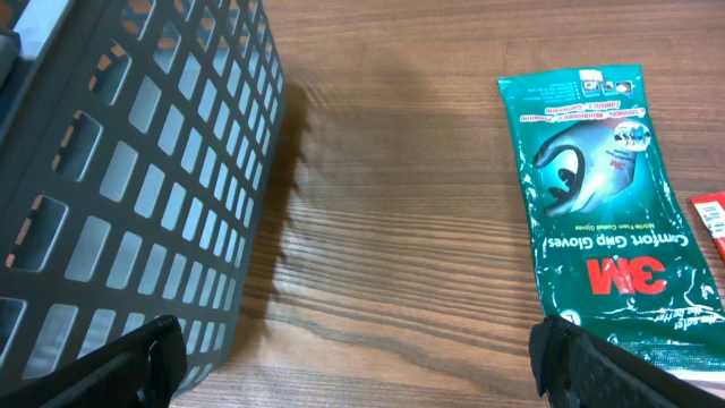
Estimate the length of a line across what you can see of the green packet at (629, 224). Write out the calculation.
True size ~ 13.2 cm
Opposite edges: (531, 243), (682, 214)
Apparent size = sqrt((682 - 531)**2 + (243 - 214)**2) = 154 px
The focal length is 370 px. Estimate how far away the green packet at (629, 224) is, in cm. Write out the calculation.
Depth = focal length * true size / apparent size = 370 * 13.2 / 154 = 31.7 cm
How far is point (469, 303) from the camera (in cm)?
32.8
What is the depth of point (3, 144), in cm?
11.6
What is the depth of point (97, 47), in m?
0.148
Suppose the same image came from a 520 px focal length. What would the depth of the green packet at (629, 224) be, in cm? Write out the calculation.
Depth = focal length * true size / apparent size = 520 * 13.2 / 154 = 44.6 cm
